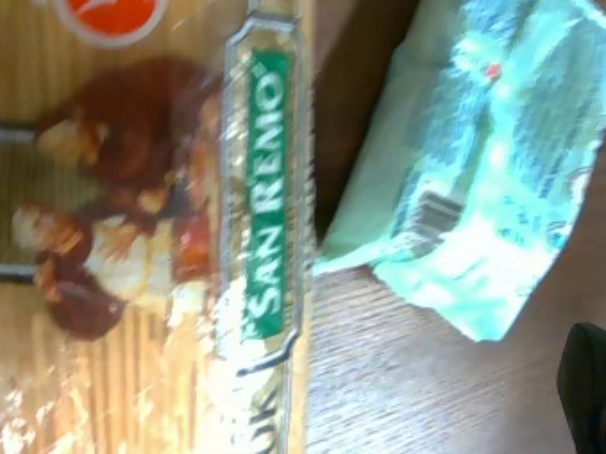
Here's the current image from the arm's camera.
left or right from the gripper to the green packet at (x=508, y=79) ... right
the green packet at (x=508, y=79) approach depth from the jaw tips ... 103 millimeters
